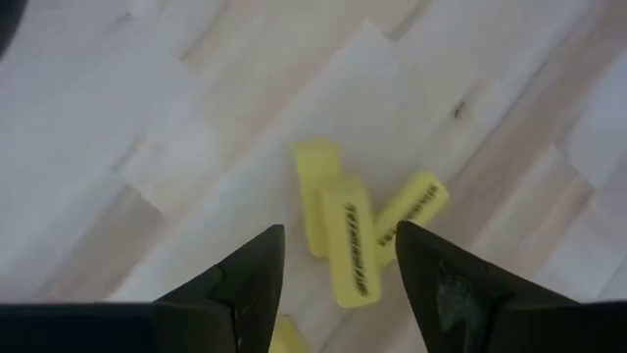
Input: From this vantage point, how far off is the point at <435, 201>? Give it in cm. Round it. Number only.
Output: 17
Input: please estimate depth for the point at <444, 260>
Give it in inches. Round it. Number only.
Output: 3
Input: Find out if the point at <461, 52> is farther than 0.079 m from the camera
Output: yep
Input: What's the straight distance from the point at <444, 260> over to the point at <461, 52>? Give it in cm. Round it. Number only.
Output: 15
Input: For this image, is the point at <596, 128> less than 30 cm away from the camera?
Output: yep
